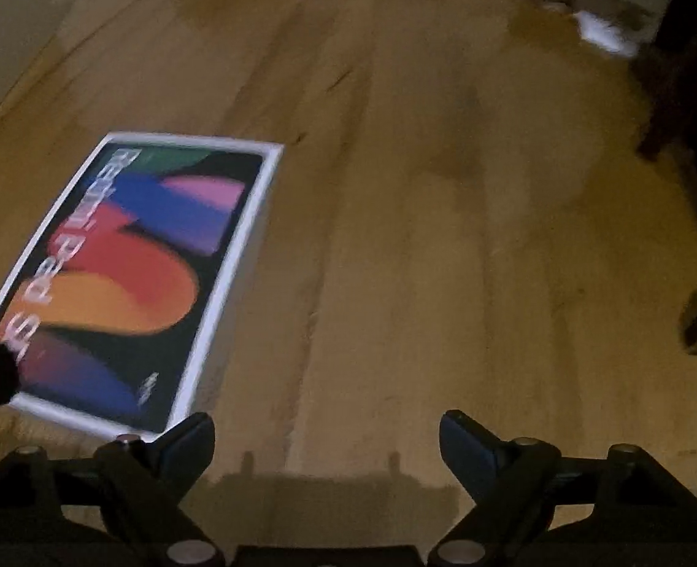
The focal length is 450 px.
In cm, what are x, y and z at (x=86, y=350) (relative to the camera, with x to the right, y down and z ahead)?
(-16.4, 4.0, 25.1)

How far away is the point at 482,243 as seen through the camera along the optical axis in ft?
1.313

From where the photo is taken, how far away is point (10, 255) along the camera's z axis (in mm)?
333

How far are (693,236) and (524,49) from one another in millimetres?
452

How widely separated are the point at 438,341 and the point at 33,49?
754 millimetres

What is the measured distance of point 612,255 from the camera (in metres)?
0.418

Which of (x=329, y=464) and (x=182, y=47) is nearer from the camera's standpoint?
(x=329, y=464)

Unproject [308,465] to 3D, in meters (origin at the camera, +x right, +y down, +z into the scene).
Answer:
(-0.024, 0.112, 0.268)

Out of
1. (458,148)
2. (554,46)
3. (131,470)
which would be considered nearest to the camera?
(131,470)

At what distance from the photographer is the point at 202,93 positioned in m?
0.497

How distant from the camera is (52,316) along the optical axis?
0.261m

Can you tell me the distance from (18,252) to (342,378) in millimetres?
310

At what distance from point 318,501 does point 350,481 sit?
23mm

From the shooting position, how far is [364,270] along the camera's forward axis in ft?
1.196

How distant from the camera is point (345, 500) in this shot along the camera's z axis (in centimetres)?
25.7

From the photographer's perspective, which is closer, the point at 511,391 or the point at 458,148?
the point at 511,391

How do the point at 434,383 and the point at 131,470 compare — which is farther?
the point at 434,383

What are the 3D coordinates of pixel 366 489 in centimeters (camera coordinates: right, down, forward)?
(1.2, 12.7, 26.3)

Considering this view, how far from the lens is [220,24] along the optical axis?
0.627 metres

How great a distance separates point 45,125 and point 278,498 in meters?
0.503

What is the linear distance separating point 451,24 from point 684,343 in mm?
652

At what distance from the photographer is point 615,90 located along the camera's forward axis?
687 mm

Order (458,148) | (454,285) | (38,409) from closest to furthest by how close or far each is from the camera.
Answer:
1. (38,409)
2. (454,285)
3. (458,148)
